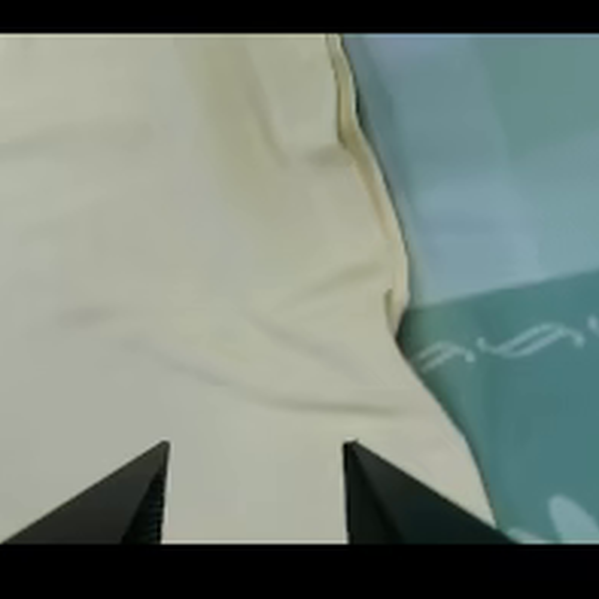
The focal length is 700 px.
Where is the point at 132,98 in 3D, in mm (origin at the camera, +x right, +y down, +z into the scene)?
(-73, -88, 303)

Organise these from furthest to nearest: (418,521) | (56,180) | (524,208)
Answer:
(56,180) > (524,208) > (418,521)

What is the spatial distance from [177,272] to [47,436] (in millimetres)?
167

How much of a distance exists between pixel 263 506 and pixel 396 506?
18.9cm

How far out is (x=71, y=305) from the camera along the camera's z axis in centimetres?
36.5

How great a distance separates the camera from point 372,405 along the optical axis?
277 millimetres

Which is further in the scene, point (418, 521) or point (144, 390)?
point (144, 390)

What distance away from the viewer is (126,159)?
31.4cm

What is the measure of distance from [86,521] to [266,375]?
17.1cm

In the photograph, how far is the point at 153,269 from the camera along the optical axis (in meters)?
0.323

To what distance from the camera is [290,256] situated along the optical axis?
280 mm

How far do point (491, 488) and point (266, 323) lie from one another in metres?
0.109

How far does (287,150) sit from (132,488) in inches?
6.10

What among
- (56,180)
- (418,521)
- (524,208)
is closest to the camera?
(418,521)

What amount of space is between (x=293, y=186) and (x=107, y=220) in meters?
0.108

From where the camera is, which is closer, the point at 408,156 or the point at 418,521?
the point at 418,521

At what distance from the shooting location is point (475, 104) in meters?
0.227

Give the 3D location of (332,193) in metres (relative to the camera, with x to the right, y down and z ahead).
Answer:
(0.012, -0.040, 0.263)

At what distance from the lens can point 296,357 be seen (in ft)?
0.954

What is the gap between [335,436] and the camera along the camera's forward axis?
0.957 feet

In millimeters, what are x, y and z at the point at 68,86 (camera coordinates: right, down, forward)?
(-108, -100, 325)

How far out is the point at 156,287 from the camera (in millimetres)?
326
